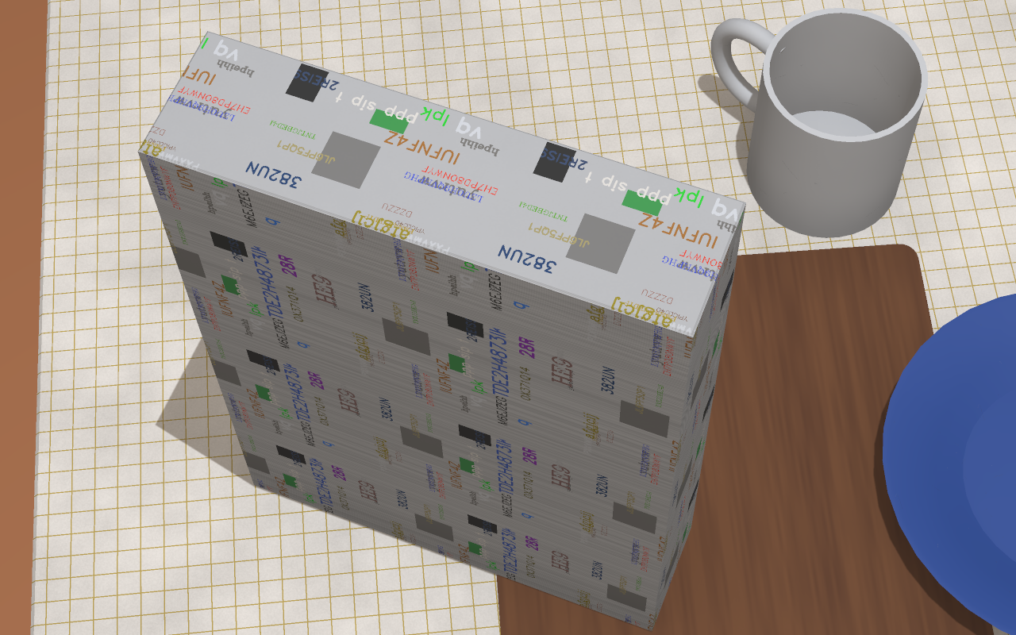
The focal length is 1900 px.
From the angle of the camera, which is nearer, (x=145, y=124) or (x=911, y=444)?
(x=911, y=444)

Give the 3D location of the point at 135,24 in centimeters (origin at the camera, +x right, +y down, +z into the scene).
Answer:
(-19.8, -15.6, 100.7)

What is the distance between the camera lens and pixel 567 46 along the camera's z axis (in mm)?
994

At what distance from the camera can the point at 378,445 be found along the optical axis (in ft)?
2.540

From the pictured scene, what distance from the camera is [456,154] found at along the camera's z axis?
0.627 m

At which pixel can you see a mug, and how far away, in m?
(833, 95), 0.954 m

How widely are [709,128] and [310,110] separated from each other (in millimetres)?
373

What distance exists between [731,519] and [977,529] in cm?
11.0

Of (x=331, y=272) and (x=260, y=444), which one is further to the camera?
(x=260, y=444)

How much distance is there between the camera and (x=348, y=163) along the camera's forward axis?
2.053 feet

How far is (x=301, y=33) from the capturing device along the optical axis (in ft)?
3.287

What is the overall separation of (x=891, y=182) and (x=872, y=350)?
8.2 cm

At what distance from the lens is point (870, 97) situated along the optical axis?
942 millimetres

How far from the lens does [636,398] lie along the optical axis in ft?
2.117

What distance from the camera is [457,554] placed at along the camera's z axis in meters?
0.850

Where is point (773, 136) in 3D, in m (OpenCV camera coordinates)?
(0.125, -0.085, 0.889)

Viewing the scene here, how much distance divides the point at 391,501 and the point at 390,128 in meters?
0.240

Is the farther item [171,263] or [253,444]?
[171,263]
